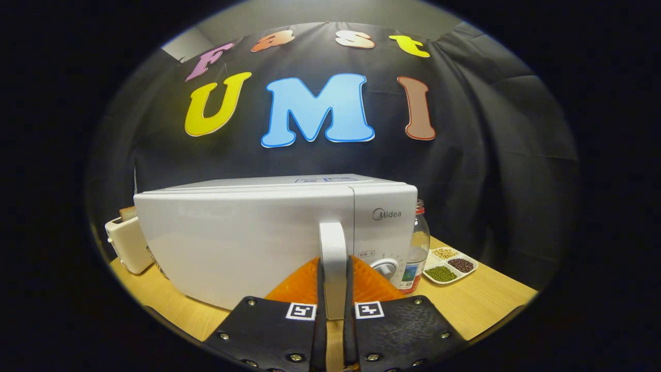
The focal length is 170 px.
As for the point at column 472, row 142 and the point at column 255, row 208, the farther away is the point at column 472, row 142.
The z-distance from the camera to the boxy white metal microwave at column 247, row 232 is 14 centimetres.
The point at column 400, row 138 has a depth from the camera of 49 centimetres.
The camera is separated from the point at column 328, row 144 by 48 centimetres.
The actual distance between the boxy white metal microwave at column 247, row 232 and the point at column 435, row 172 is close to 60 centimetres.
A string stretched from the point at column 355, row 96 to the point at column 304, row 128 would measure 21 centimetres.
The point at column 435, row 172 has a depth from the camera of 52 centimetres.
